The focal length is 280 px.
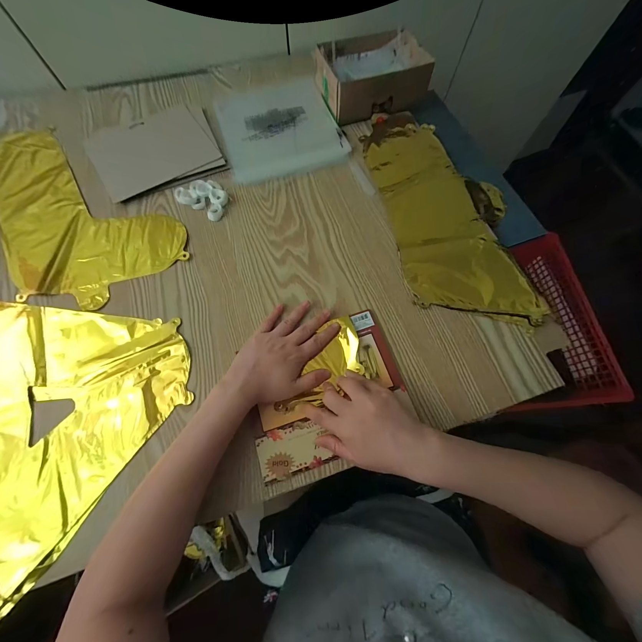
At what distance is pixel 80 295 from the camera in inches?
15.84

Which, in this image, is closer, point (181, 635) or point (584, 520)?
point (584, 520)

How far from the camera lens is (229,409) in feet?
0.980

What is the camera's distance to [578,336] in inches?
28.72

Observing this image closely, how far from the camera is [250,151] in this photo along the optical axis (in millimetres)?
505

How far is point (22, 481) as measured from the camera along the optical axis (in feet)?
1.036

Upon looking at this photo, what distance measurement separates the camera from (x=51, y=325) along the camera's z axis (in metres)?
0.384

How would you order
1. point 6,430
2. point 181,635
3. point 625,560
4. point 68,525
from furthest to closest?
point 181,635 > point 6,430 > point 68,525 > point 625,560

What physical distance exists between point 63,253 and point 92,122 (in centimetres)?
30.6

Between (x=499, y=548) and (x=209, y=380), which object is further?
(x=499, y=548)

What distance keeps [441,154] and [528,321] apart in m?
0.332

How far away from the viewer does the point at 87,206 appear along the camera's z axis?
465 millimetres

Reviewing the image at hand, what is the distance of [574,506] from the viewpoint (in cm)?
26.1

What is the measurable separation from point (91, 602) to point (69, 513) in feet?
0.423

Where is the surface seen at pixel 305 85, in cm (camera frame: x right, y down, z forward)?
(-3.2, -47.5, 56.3)

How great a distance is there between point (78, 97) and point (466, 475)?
0.918 metres

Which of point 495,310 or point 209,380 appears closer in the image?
point 209,380

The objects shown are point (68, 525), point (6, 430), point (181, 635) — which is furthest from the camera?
point (181, 635)

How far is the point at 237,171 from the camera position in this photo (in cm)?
49.2

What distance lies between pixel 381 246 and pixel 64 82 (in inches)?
28.77

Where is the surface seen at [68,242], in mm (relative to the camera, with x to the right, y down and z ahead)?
(-398, -123, 440)

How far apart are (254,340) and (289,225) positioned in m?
0.207

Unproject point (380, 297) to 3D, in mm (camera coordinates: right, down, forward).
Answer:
(86, -34, 403)
